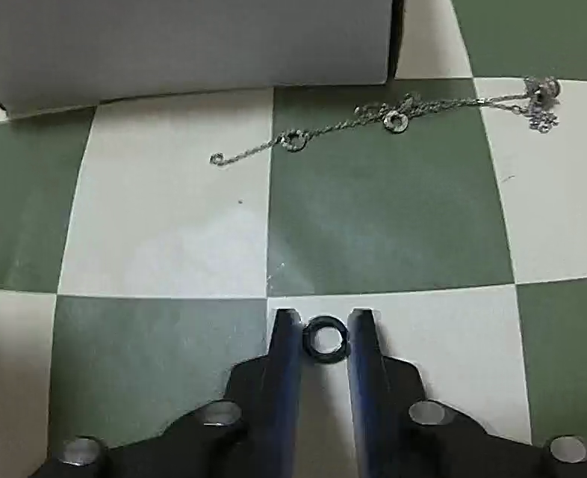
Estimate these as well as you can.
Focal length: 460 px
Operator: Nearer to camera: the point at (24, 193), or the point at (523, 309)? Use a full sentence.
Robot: Between the point at (523, 309) and the point at (24, 193), the nearer to the camera turns out to be the point at (523, 309).
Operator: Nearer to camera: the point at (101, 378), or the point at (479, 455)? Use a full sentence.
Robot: Between the point at (479, 455) and the point at (101, 378), the nearer to the camera turns out to be the point at (479, 455).
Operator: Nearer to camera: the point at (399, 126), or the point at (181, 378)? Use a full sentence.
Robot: Between the point at (181, 378) and the point at (399, 126), the nearer to the camera turns out to be the point at (181, 378).
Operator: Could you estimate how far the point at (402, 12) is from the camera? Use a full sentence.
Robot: From the lens, the point at (402, 12) is about 12.8 cm away.
